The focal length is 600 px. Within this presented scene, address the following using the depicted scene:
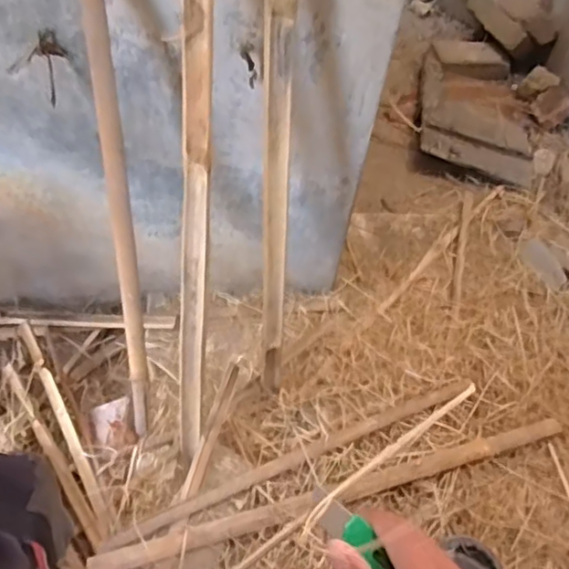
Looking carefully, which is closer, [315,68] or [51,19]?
[51,19]

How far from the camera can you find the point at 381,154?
4.853ft

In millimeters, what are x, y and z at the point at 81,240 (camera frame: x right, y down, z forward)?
(-345, -75, 1026)

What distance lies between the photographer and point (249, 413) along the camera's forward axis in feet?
3.355

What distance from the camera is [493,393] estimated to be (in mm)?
1067

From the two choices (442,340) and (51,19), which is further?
(442,340)

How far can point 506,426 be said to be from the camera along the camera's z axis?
1040mm

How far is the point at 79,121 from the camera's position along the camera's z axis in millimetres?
823

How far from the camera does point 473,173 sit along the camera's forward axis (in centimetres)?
143.7

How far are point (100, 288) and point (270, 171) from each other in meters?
0.512

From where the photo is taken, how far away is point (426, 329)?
3.780 ft

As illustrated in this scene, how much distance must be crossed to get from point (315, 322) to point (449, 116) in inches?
27.46

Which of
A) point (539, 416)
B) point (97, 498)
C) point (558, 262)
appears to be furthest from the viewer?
point (558, 262)

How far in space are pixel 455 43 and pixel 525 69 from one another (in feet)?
0.670

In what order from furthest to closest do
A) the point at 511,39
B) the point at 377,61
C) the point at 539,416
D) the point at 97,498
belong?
1. the point at 511,39
2. the point at 539,416
3. the point at 97,498
4. the point at 377,61

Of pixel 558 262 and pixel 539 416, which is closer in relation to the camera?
pixel 539 416

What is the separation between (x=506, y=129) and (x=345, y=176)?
76.7cm

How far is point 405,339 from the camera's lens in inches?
44.81

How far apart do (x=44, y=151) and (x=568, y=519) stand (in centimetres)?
98.2

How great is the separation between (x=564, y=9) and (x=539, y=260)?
0.777 m

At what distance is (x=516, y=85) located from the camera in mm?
1648

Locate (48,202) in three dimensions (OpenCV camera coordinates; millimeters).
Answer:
(-371, -129, 949)

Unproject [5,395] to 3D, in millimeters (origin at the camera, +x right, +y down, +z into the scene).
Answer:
(-479, 192, 1035)
